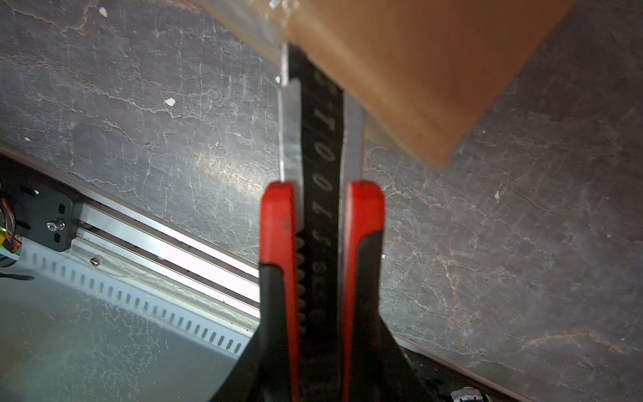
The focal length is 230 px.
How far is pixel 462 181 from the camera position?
0.221 meters

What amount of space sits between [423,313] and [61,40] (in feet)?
1.436

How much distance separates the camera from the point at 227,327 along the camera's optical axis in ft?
0.917

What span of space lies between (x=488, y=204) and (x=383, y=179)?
109 millimetres

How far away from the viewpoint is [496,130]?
0.206m

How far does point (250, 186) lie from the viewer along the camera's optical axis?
229 millimetres

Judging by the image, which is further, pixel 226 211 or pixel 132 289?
pixel 132 289

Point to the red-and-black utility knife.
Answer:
(320, 209)

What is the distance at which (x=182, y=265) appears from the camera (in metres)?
0.259

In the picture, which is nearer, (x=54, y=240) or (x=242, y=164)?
(x=242, y=164)

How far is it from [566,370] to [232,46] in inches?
20.09

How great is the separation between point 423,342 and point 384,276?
11.5cm

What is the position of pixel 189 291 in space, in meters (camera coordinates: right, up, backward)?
(-0.151, -0.107, -0.267)

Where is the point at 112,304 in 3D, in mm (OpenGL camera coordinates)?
(-249, -125, -275)

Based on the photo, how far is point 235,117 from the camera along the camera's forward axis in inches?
8.30

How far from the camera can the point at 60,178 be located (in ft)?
0.765

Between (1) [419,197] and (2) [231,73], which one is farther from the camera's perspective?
(1) [419,197]

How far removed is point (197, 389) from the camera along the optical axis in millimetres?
309
